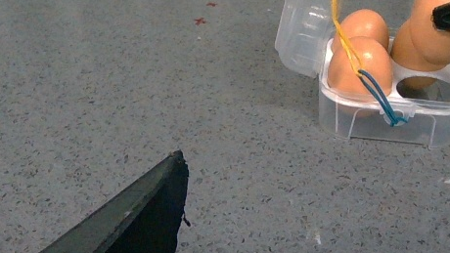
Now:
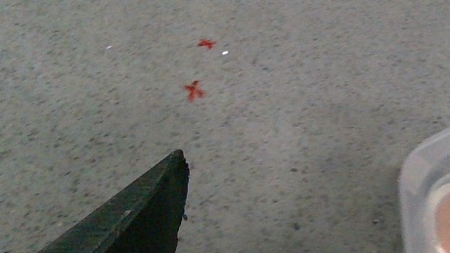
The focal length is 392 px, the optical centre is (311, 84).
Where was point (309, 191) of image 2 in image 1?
[264, 58]
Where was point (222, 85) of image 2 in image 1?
[218, 20]
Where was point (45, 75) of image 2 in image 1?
[110, 15]
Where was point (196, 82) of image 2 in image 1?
[202, 18]
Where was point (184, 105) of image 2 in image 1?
[193, 26]
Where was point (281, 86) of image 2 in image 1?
[256, 21]
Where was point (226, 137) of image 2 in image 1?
[216, 38]
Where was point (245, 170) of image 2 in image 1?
[225, 49]
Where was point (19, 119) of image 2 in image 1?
[94, 29]
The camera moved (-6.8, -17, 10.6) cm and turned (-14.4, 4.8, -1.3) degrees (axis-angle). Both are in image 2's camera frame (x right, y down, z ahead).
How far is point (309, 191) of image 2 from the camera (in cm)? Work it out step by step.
Same point in image 1: (264, 58)
Lens distortion: small
Corrected for the turn = (264, 58) rotated by (14.4, -4.8, 1.3) degrees = (229, -48)
Disparity in y = -48 − 191 = -239 px
Pixels from centre = -48 − 84 = -132 px
Depth = (focal length × move down − pixels from centre × move ahead) / disparity = (392 × (-17) − (-132) × 10.6) / (-239) = (-6664 − (-1399.2)) / (-239) = -5264.8 / (-239) = 22.0 cm
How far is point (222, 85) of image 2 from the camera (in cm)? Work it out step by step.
Same point in image 1: (218, 20)
Lens distortion: small
Corrected for the turn = (218, 20) rotated by (14.4, -4.8, 1.3) degrees = (176, -94)
Disparity in y = -94 − 85 = -179 px
Pixels from centre = -94 − 84 = -178 px
Depth = (focal length × move down − pixels from centre × move ahead) / disparity = (392 × (-17) − (-178) × 10.6) / (-179) = (-6664 − (-1886.8)) / (-179) = -4777.2 / (-179) = 26.7 cm
